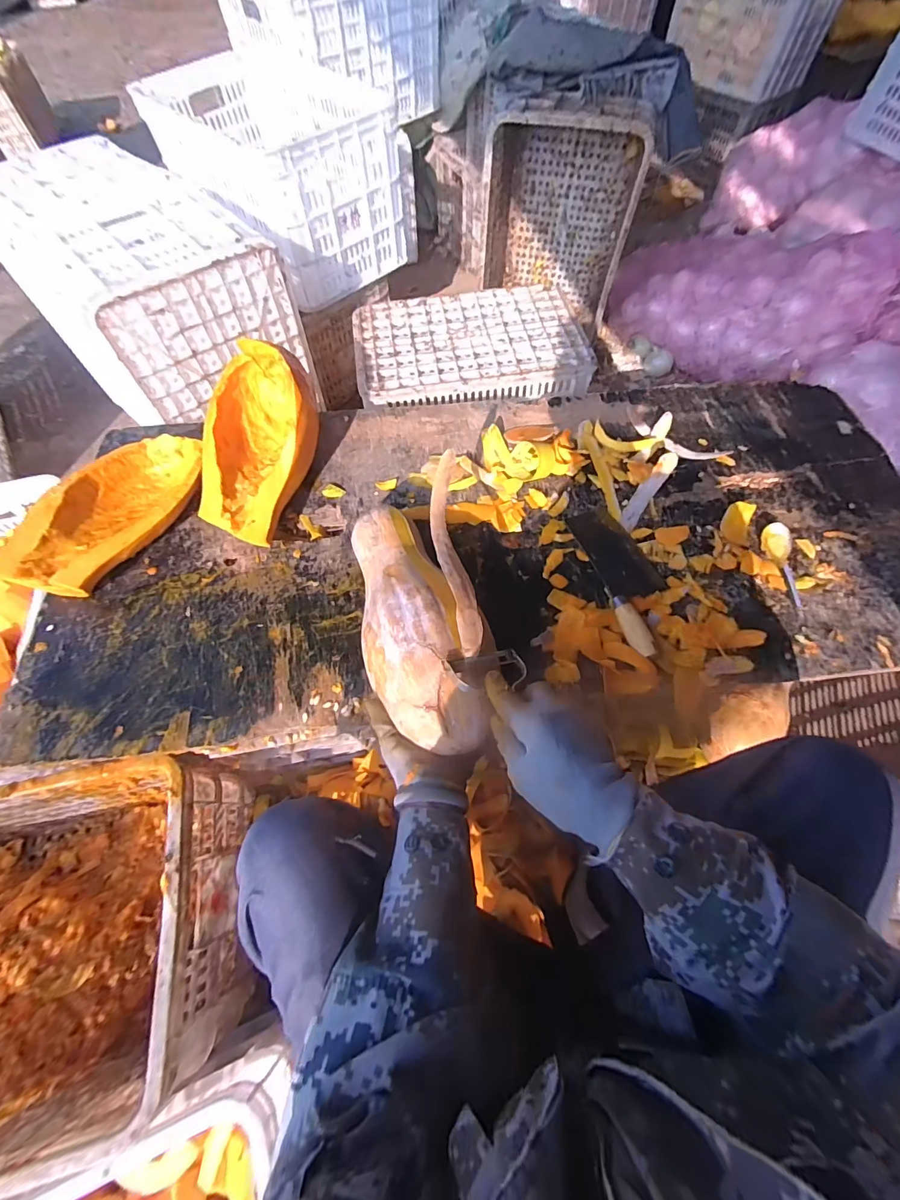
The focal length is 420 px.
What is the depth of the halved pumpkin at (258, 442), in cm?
68.6
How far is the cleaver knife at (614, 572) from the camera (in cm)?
63.2
